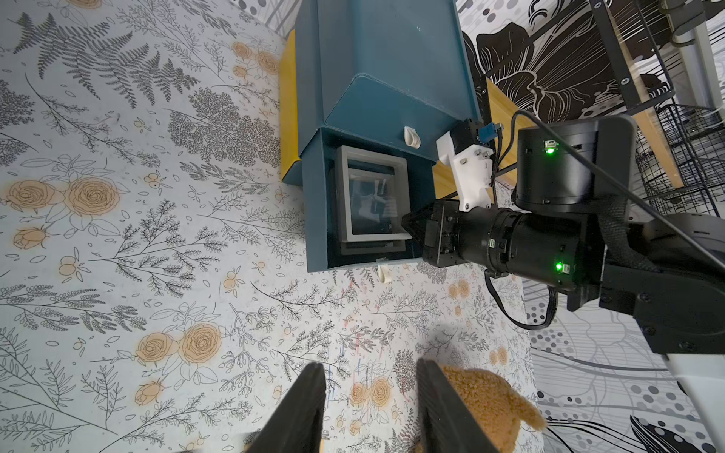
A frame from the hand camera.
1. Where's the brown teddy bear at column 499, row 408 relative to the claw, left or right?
Right
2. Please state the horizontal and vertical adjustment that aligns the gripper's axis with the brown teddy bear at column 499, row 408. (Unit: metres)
0.191 metres to the right and 0.293 metres down
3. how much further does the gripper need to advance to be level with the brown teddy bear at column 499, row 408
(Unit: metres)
0.153 metres
